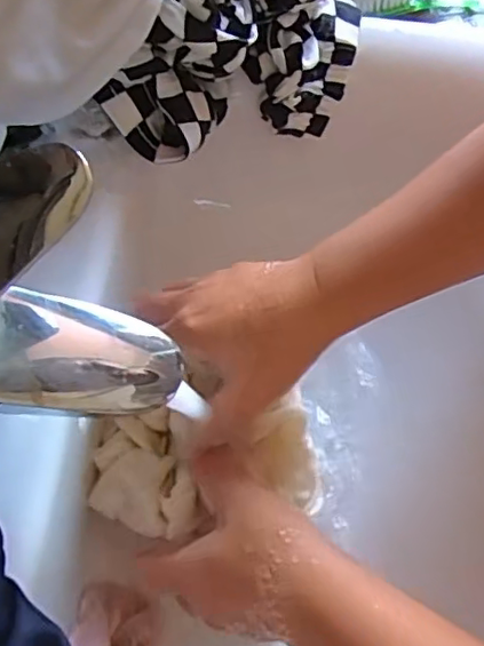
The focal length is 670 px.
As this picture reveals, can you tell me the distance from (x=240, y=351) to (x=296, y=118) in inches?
6.82

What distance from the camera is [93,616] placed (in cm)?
41.0

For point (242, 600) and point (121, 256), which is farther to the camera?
point (121, 256)

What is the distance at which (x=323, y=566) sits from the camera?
0.31 metres

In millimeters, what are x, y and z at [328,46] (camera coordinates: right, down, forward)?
(57, -181, 413)

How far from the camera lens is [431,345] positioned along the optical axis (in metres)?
0.45

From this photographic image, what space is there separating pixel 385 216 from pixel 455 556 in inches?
8.24

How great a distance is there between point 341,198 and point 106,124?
8.95 inches

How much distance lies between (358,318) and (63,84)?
0.18 metres

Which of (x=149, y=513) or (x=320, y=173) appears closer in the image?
(x=149, y=513)

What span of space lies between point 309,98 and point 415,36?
0.09 meters

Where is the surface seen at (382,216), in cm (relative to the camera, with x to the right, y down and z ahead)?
(7.0, -5.4, 33.0)

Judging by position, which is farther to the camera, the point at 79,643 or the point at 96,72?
the point at 79,643

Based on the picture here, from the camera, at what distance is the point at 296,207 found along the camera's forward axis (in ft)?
1.76

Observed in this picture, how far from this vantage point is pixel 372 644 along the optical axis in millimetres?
290

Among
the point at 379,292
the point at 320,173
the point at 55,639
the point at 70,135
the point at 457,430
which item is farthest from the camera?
the point at 320,173

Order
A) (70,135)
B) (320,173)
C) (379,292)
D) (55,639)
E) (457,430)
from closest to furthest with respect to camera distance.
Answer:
(55,639) < (379,292) < (70,135) < (457,430) < (320,173)

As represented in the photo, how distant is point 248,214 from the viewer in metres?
0.53

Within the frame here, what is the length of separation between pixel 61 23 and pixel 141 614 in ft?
1.08

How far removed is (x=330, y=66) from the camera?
1.364 feet

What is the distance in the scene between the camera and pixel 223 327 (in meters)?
0.35

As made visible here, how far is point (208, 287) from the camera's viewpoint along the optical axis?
0.37 metres

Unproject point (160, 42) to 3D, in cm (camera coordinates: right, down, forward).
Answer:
(-4.5, -15.6, 35.0)
